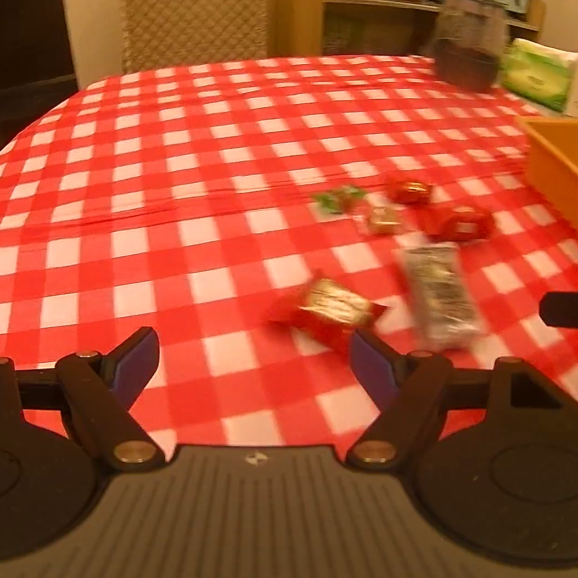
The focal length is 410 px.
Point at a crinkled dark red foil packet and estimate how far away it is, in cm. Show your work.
Position in the image: (325, 309)
Opposite edges: (313, 338), (341, 284)
Span in the image = sqrt((341 - 313)**2 + (338 - 284)**2) = 61 px
Real span ~ 3.6 cm
Depth = focal length * real span / span in the image = 410 * 3.6 / 61 = 24.2 cm
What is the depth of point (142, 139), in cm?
43.5
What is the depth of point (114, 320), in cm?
25.6
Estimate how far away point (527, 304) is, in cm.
26.0
